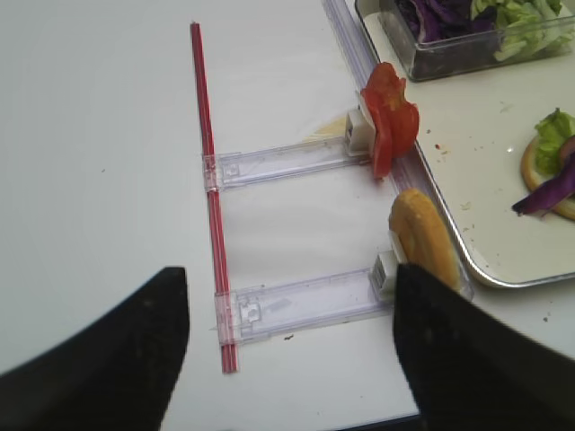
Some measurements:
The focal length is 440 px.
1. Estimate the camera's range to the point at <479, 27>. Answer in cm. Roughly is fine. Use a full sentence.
The estimated depth of the point at <479, 27> from the camera is 46 cm.
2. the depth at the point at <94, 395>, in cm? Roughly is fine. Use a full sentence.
The point at <94, 395> lies at roughly 7 cm from the camera.
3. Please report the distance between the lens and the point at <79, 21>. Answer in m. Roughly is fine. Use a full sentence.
The point at <79, 21> appears at a camera distance of 0.54 m.
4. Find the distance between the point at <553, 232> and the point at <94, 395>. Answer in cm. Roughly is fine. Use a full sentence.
A straight line from the point at <553, 232> to the point at <94, 395> would be 37 cm long.
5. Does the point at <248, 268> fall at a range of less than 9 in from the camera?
no
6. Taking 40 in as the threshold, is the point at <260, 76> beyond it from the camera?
no
